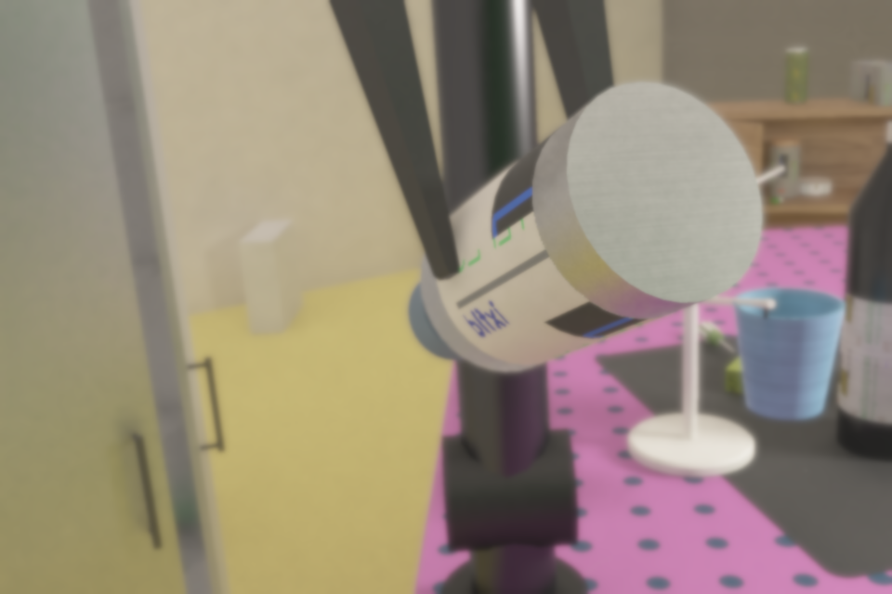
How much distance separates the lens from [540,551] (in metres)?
0.666

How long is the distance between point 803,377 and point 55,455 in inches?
33.02

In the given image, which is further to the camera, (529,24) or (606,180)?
(529,24)

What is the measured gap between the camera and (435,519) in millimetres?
869

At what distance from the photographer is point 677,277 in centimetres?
20.2

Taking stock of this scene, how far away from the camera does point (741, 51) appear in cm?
470.2

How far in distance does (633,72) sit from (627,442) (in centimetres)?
442.7

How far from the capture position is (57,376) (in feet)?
3.690

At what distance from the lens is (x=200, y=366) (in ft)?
4.617

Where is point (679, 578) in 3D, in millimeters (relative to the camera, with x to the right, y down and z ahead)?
(182, 219, 756)

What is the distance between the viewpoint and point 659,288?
199 mm

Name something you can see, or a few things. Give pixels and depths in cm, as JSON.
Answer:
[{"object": "bottle", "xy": [595, 233], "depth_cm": 19.6}]

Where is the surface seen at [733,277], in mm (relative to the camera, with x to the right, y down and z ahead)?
(61, -4, 208)

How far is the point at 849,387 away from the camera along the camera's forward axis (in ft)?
3.023

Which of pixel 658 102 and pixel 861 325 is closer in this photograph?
pixel 658 102

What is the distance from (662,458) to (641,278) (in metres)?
0.758

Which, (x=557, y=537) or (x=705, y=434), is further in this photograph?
(x=705, y=434)

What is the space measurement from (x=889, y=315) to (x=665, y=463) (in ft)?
0.792
